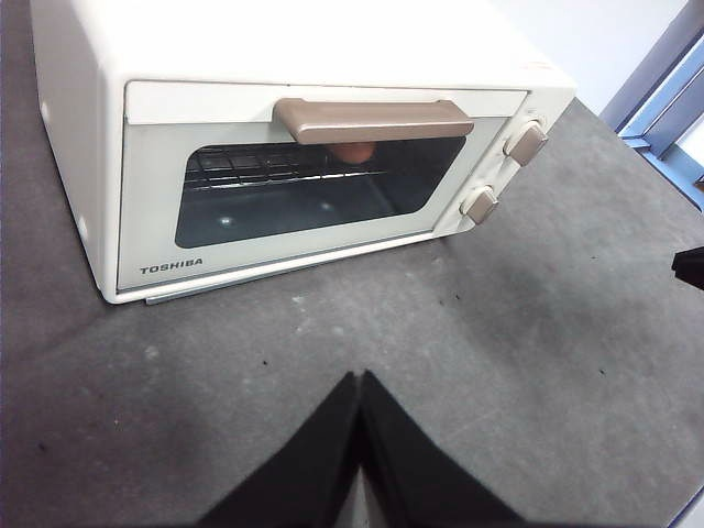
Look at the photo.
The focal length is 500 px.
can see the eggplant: false
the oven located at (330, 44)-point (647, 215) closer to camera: the oven located at (330, 44)
